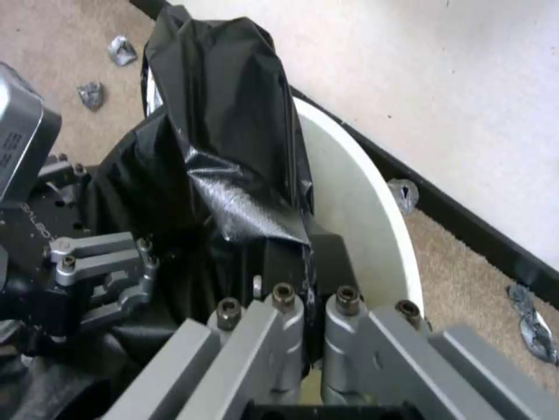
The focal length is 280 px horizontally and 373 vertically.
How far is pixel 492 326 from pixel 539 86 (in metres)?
0.31

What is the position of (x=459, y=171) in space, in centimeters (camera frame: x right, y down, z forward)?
(29.4, -4.8, 45.7)

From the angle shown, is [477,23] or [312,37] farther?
[312,37]

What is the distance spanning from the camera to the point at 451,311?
19.12 inches

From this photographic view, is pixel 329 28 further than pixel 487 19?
Yes

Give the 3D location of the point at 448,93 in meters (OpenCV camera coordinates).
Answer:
(0.232, -0.121, 0.384)

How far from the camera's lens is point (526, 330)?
1.579ft

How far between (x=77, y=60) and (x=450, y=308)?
2.770 feet

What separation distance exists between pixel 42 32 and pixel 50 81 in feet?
0.38

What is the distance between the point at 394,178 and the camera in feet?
1.74

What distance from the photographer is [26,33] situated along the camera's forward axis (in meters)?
0.64

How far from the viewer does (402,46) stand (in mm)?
380

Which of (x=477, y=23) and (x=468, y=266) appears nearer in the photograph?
(x=477, y=23)

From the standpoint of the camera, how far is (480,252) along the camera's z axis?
0.52m

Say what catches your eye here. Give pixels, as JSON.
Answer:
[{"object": "trash bag", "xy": [233, 157]}, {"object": "trash bin", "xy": [372, 221]}]

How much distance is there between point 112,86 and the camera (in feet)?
1.94

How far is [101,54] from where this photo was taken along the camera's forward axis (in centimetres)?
61.8

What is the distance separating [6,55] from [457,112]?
893 mm
